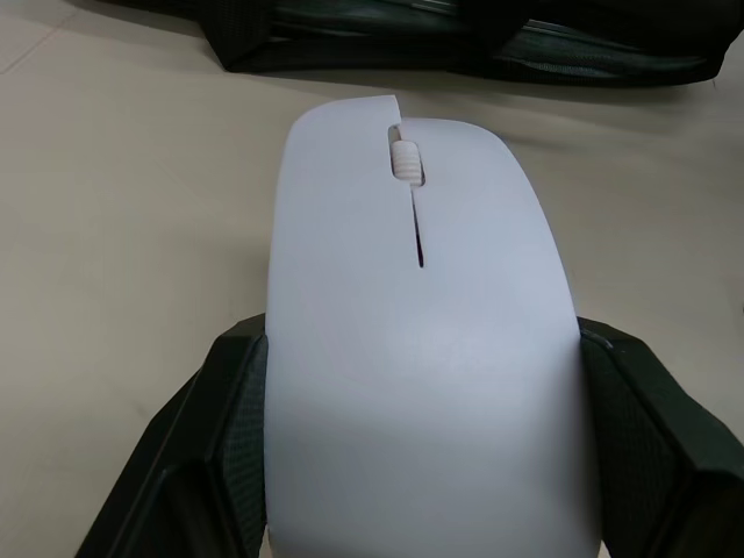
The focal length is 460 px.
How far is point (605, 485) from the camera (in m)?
0.070
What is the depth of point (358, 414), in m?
0.071
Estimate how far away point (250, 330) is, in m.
0.081
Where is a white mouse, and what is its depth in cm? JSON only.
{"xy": [427, 430], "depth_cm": 7.0}
